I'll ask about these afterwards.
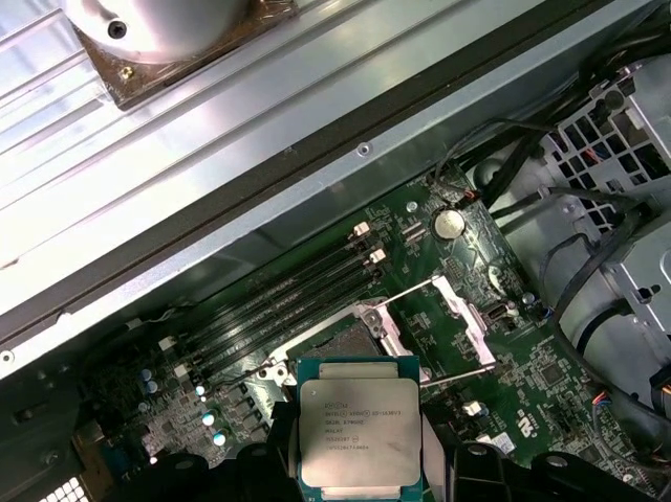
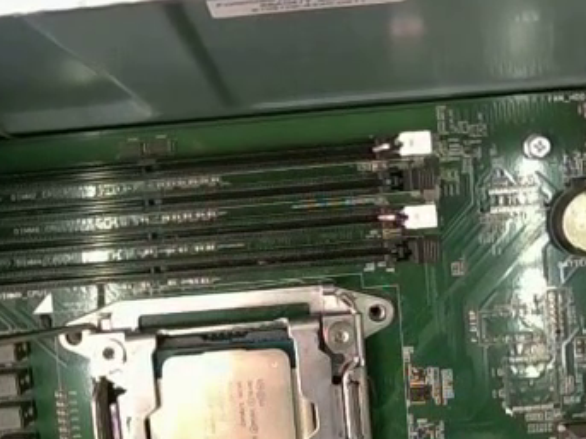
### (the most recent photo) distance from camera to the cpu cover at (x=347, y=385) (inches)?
8.0 inches.

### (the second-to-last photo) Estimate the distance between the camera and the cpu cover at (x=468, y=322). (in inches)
That's 10.8 inches.

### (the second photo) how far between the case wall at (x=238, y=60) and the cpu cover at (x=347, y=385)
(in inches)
Somewhere around 4.3 inches.

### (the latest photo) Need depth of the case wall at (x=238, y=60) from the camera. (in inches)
5.4 inches or so.

